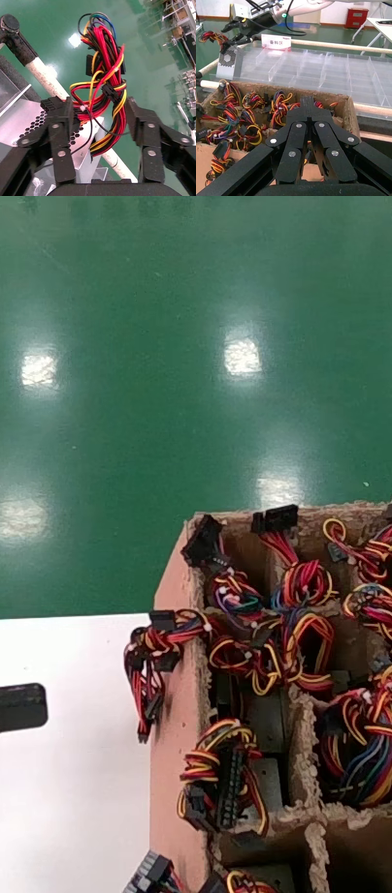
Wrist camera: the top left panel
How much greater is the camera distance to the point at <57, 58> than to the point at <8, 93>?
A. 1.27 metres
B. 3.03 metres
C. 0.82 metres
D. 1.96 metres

A

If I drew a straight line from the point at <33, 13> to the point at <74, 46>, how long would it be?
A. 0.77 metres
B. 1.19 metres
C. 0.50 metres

C

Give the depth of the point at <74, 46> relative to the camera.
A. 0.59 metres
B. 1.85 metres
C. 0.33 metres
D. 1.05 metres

B

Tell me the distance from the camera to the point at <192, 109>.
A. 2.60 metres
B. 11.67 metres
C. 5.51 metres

C

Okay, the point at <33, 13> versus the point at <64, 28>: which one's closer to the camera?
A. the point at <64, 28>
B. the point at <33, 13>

B

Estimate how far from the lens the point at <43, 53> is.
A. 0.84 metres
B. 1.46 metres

B

